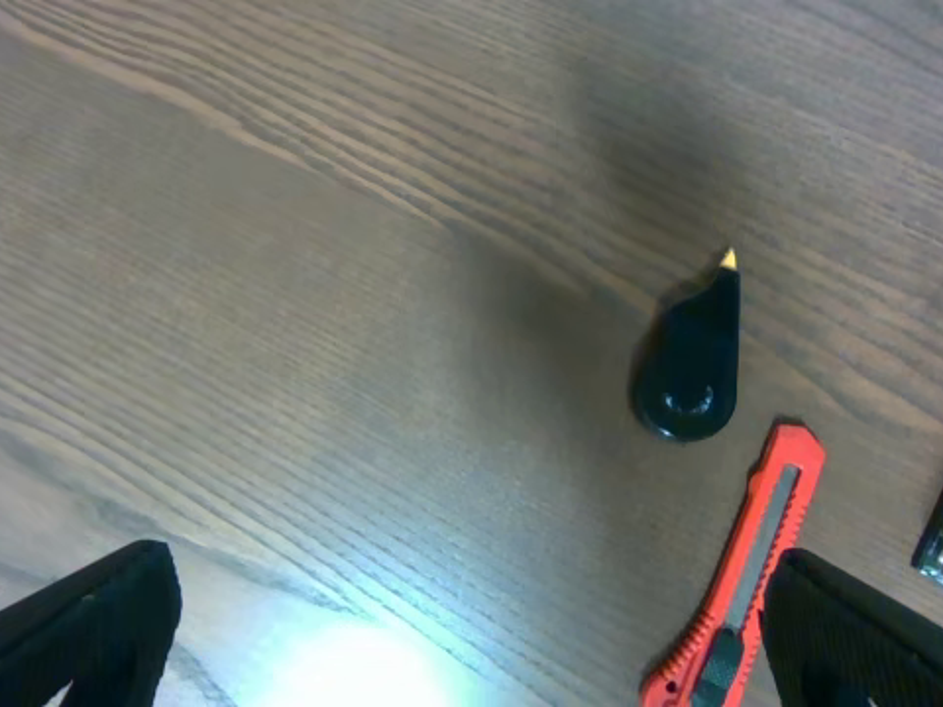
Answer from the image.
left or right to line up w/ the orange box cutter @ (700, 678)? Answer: I'd say right.
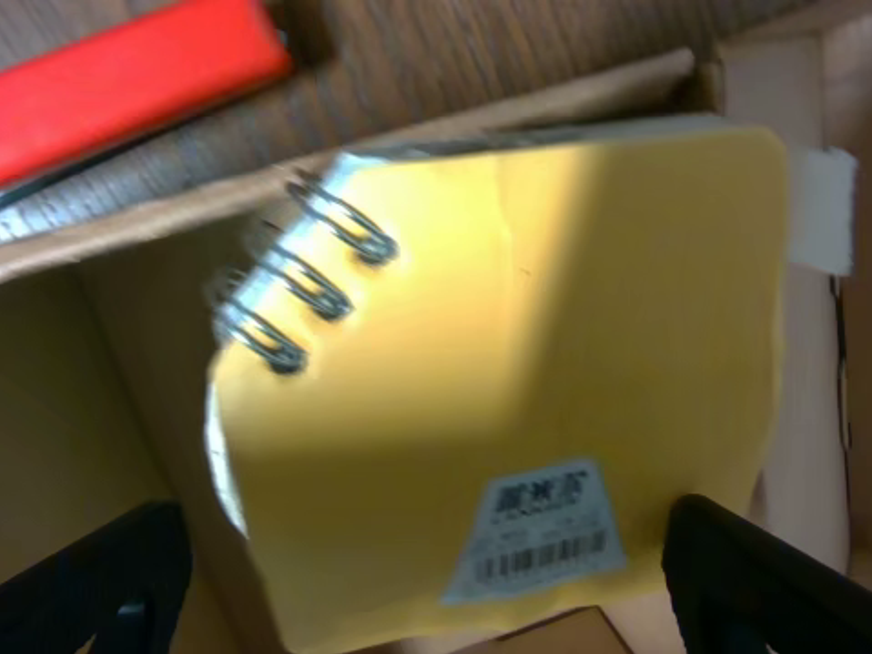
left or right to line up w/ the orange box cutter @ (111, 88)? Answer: I'd say left.
